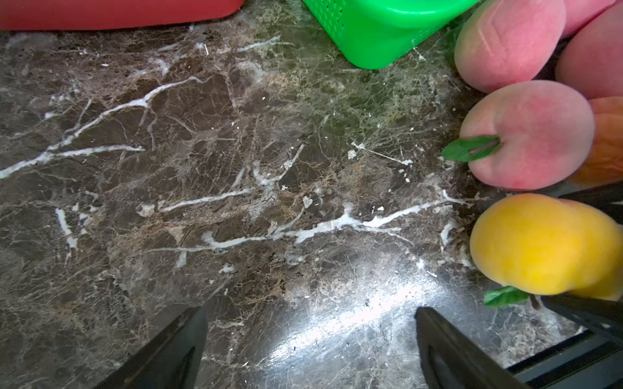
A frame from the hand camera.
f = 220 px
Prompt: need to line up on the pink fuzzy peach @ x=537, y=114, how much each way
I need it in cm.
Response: right by 16.0, up by 6.5

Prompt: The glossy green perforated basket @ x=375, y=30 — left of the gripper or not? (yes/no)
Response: no

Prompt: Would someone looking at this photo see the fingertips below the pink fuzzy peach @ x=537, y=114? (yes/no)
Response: yes

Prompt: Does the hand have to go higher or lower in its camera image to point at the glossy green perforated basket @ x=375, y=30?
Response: up

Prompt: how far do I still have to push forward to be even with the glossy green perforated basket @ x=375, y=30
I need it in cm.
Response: 13.5

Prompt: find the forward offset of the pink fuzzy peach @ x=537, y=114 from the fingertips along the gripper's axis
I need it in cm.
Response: 9.8

